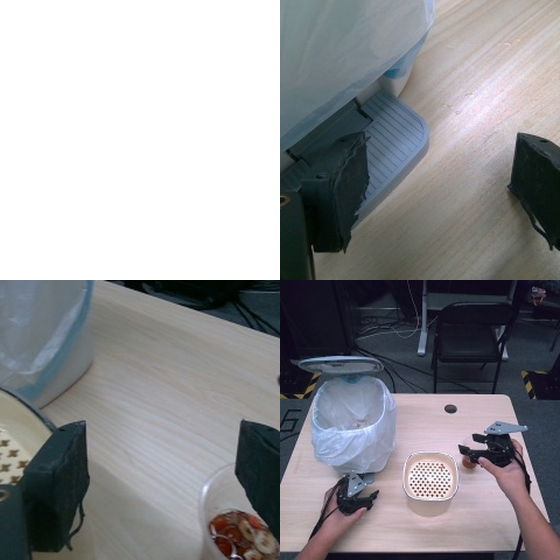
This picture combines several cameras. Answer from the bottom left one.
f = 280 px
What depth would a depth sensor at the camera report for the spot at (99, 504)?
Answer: From the lens, the spot at (99, 504) is about 267 mm away.
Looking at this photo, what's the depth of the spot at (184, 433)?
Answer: From where the picture was taken, the spot at (184, 433) is about 318 mm away.
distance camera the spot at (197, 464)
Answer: The range from the camera to the spot at (197, 464) is 291 mm.
